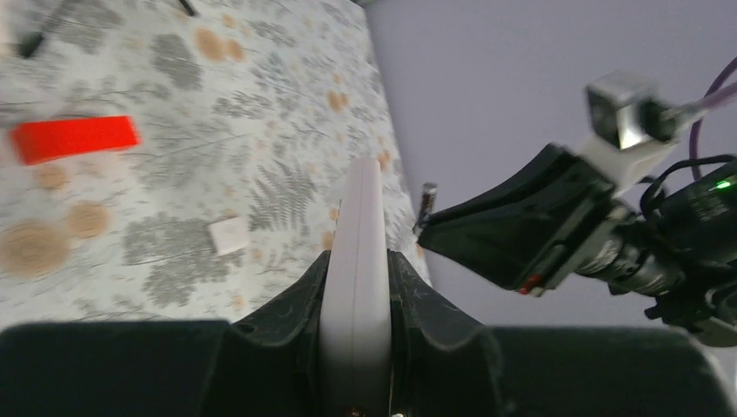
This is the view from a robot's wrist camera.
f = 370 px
Q: In terms of distance from the camera, by what margin does the surface at (208,200) exceed the surface at (623,76)?
A: 6.4 in
Q: What's the distance between the surface at (623,76) and the surface at (615,381)?
A: 10.6 in
Q: Next: the surface at (348,184) or the surface at (152,33), which is closer to the camera?
A: the surface at (348,184)
Q: Along the viewing direction, how far away is the surface at (189,202)?
A: 14.9 in
Q: How far away from the viewer does the surface at (569,205) sit?
A: 9.5 in
Q: Need depth of the surface at (615,381) from the camera.
A: 1.3 in
